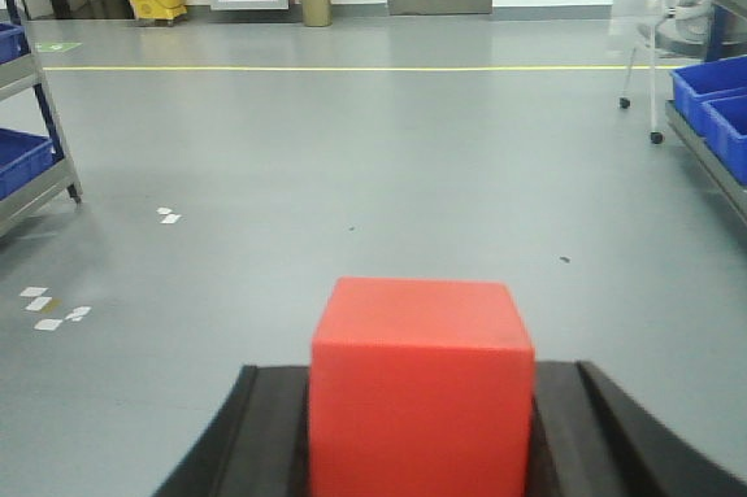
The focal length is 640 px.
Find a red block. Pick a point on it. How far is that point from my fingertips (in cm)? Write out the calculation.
Where the fingertips would meet: pixel (417, 391), depth ≈ 12.0 cm
Red block: pixel (422, 376), depth ≈ 10.4 cm
Forward = object depth − fingertip depth = 10.4 − 12.0 = -1.6 cm
Right of the fingertips ≈ 0.1 cm
Down from the fingertips ≈ -0.6 cm
Total distance = √(forward² + right² + down²) = √((-1.6)² + 0.1² + (-0.6)²) = 1.7 cm
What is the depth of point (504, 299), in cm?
11.8
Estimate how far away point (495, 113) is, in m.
3.167
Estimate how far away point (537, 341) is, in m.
1.654
